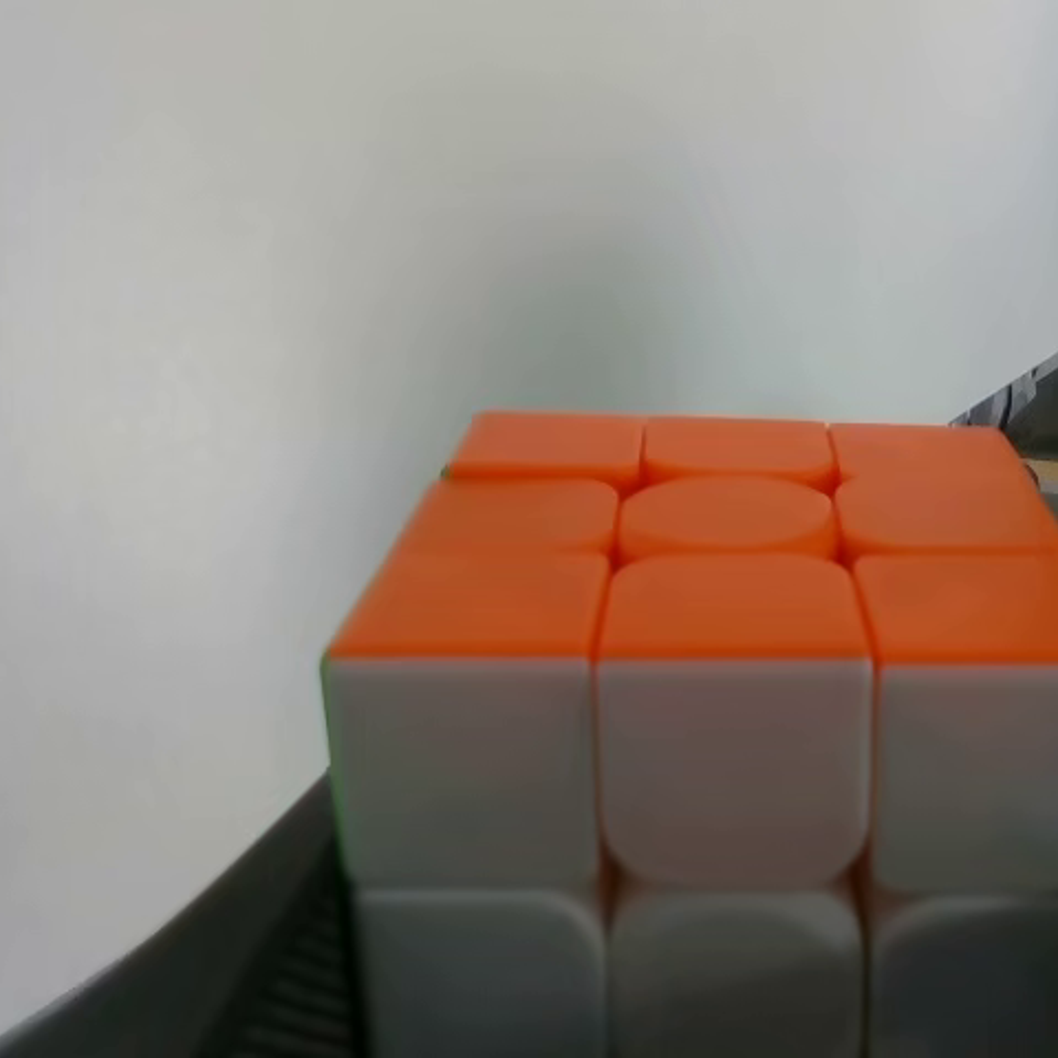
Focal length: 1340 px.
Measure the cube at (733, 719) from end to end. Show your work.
True span ≈ 2.3 cm
Endpoints: (733, 556), (733, 887)
Span in pixels = 887 - 556 = 331 px
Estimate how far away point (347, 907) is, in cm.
8.9
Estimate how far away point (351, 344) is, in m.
0.369
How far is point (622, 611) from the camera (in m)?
0.089
